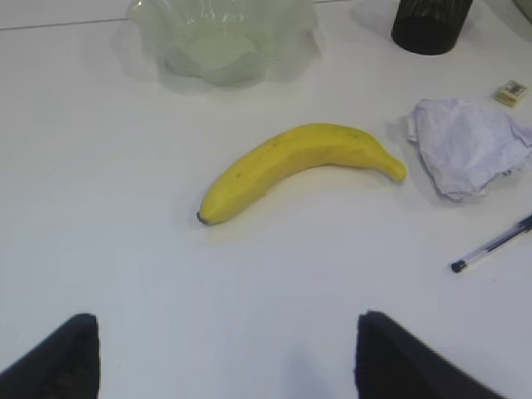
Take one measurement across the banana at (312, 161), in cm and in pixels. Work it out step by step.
Physical size ≈ 16.7 cm
Edge pixels: (213, 185), (381, 146)
Apparent size = √((381 − 213)² + (185 − 146)²) = 172 px
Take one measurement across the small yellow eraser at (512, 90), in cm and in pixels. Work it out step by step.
Physical size ≈ 2.9 cm
Edge pixels: (502, 102), (519, 84)
Apparent size = √((519 − 502)² + (102 − 84)²) = 25 px
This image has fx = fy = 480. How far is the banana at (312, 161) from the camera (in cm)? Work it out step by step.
Depth = focal length × physical size / apparent size = 480 × 16.7 / 172 = 46.6 cm
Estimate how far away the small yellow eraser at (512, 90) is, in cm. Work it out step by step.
Depth = focal length × physical size / apparent size = 480 × 2.9 / 25 = 55.7 cm
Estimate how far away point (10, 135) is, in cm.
51.2
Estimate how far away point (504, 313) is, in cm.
38.0
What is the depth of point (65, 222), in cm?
43.9
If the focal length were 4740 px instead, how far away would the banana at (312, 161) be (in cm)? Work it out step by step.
Depth = focal length × physical size / apparent size = 4740 × 16.7 / 172 = 460.2 cm
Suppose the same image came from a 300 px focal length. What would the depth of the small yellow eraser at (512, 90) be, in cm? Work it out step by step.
Depth = focal length × physical size / apparent size = 300 × 2.9 / 25 = 34.8 cm
